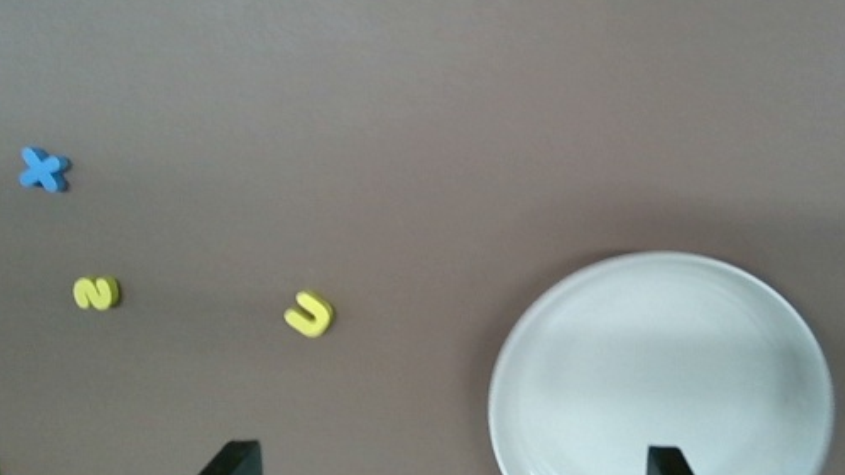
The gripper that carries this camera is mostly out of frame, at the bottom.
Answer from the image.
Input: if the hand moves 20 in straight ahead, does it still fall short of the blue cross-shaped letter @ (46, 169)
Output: no
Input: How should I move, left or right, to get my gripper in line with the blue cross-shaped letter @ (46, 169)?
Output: It's left for the blue cross-shaped letter @ (46, 169).
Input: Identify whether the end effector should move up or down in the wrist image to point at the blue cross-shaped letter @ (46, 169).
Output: Up, toward the blue cross-shaped letter @ (46, 169).
